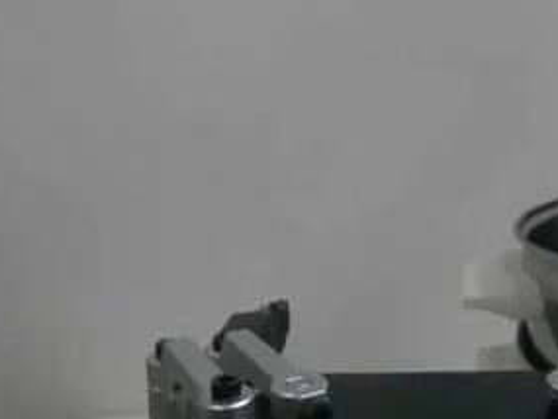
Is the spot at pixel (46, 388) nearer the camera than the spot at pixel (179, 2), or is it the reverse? spot at pixel (179, 2)
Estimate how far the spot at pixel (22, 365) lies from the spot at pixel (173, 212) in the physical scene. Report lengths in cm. 23.7
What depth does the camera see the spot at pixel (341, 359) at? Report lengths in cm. 70.0
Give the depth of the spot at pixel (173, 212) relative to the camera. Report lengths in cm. 69.4
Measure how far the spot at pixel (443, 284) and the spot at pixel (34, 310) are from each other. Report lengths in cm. 43.3
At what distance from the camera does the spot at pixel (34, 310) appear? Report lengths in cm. 73.6
